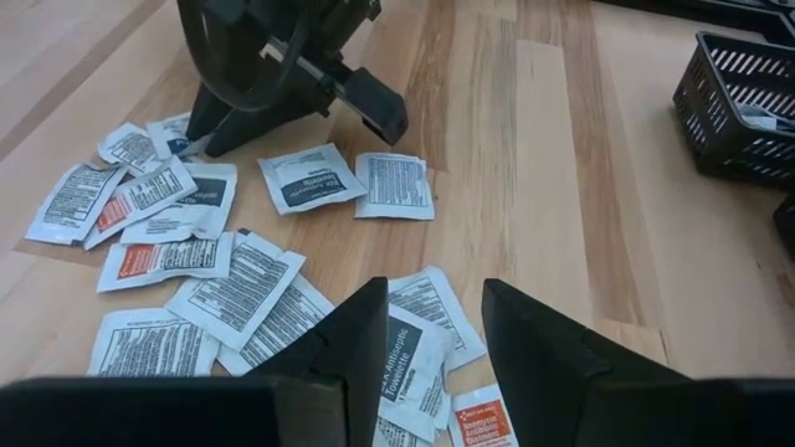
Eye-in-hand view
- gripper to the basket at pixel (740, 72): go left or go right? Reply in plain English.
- It's right for the basket at pixel (740, 72).
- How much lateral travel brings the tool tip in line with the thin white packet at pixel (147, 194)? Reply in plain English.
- That's 15.4 cm left.
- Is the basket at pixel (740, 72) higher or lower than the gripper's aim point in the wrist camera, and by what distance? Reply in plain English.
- That's 5.8 cm up, gripper frame.
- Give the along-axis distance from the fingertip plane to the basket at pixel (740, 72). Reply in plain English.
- About 24.9 cm.
